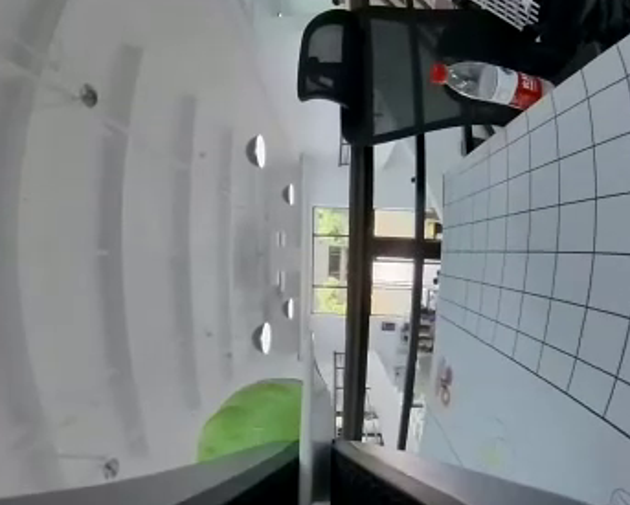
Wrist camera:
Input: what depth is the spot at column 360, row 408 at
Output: 85.5 cm, roughly.
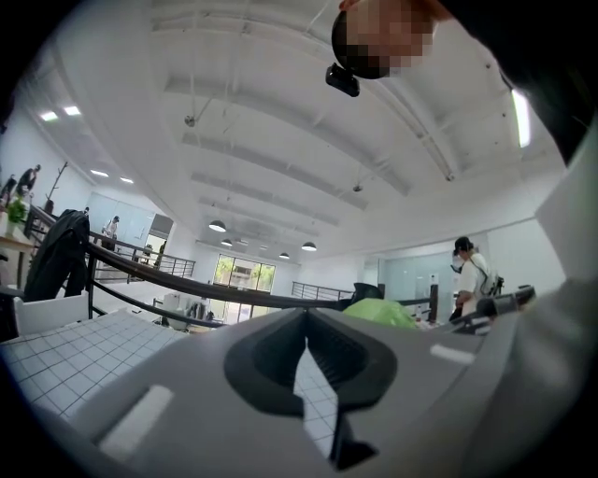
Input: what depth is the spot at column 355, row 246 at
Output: 441.0 cm, roughly.
